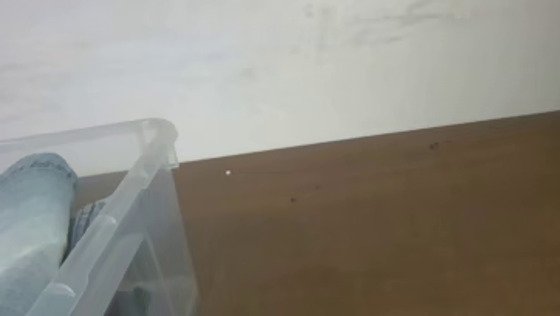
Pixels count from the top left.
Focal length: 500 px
Question: What's the z-distance of the surface at (x=396, y=75) from the camera?
A. 118 cm
B. 30 cm
C. 60 cm
Answer: C. 60 cm

Question: What's the depth to the surface at (x=526, y=101)?
A. 60 cm
B. 87 cm
C. 41 cm
D. 127 cm
Answer: A. 60 cm

Question: Depth to the surface at (x=432, y=130), please.
A. 120 cm
B. 61 cm
C. 238 cm
Answer: B. 61 cm

Question: Give the range difference of the surface at (x=322, y=225) relative to the surface at (x=87, y=310).
A. 13 cm
B. 25 cm
Answer: B. 25 cm

Question: does the surface at (x=311, y=261) sit closer to the lens than the surface at (x=229, y=96) does
A. Yes
B. No
Answer: A. Yes

Question: Let me check the distance from the surface at (x=87, y=310) to the surface at (x=396, y=75).
A. 100 cm
B. 47 cm
Answer: B. 47 cm

